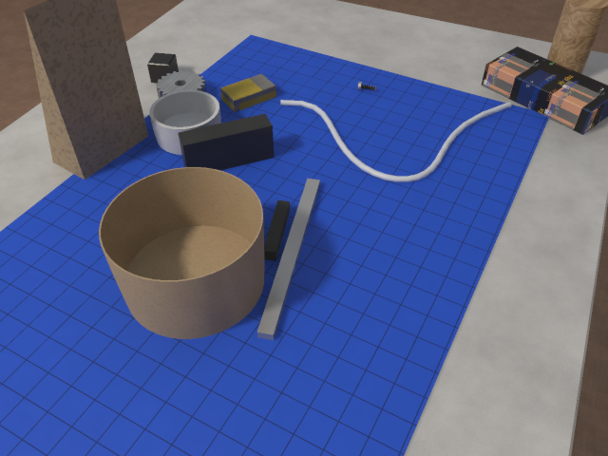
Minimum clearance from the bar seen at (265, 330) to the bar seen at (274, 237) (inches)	0.2
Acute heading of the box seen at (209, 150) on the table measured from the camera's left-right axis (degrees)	21
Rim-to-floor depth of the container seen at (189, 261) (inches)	2.4
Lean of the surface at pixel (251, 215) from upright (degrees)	2
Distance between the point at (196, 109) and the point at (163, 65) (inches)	3.3
